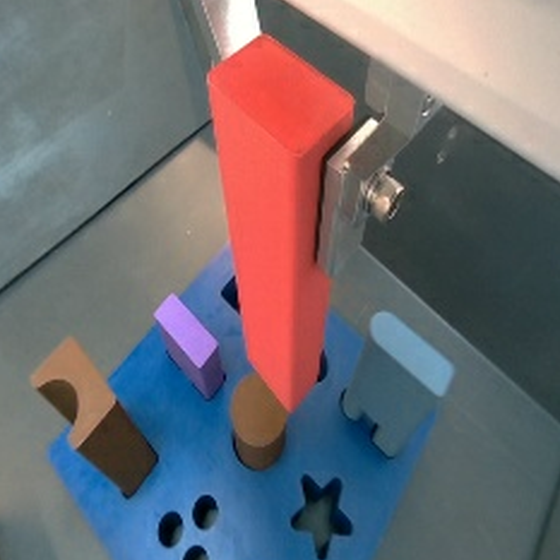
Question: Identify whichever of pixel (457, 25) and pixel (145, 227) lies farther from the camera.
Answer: Pixel (145, 227) is the more distant one.

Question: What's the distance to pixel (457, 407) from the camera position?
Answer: 374 millimeters, roughly.

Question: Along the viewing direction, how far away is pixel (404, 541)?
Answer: It's roughly 322 millimeters from the lens.

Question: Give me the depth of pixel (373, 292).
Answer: Depth: 428 millimeters.

